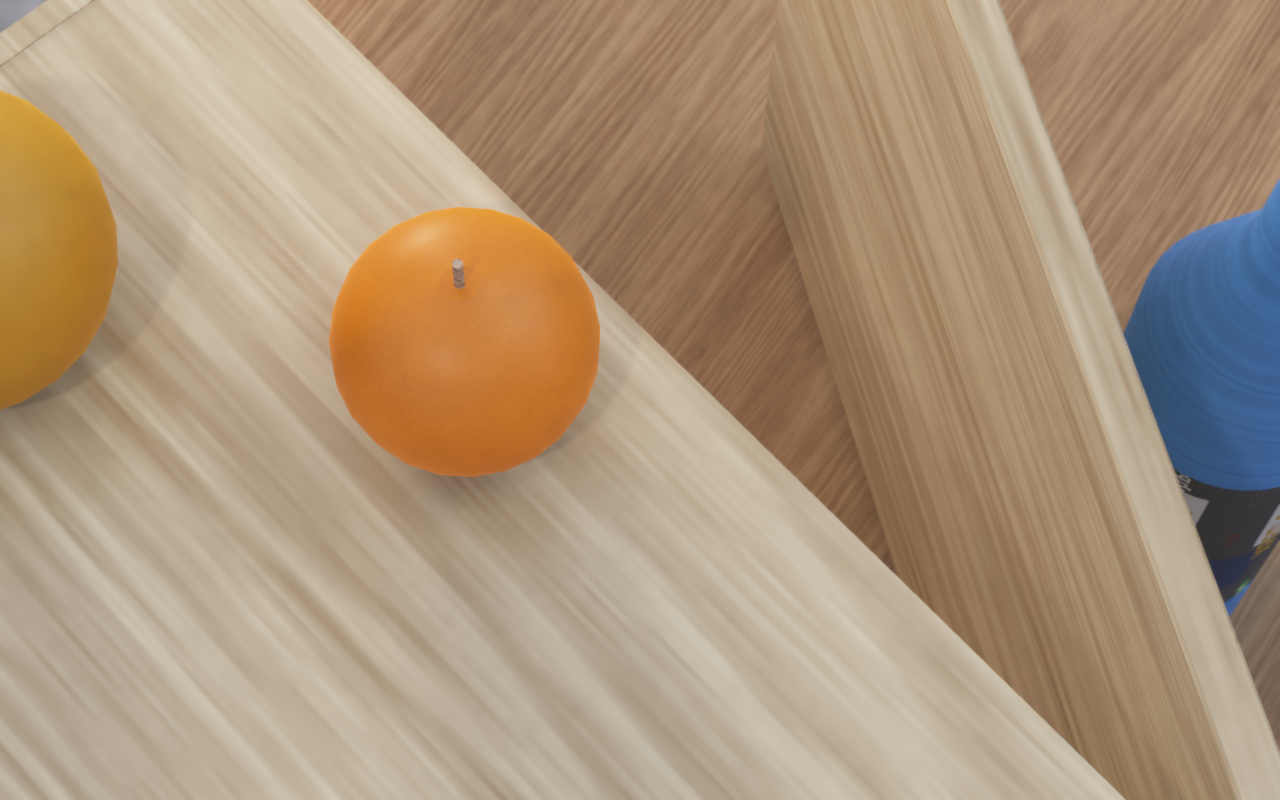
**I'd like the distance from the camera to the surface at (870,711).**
62.1 centimeters

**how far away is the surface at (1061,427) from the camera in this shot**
69.1 centimeters

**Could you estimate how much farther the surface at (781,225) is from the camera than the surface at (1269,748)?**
39.0 centimeters

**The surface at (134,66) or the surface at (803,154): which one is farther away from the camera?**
the surface at (803,154)

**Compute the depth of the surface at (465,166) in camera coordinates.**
68.3 centimeters

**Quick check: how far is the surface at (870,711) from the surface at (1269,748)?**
9.6 centimeters

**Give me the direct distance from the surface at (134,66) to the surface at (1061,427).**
26.7 centimeters

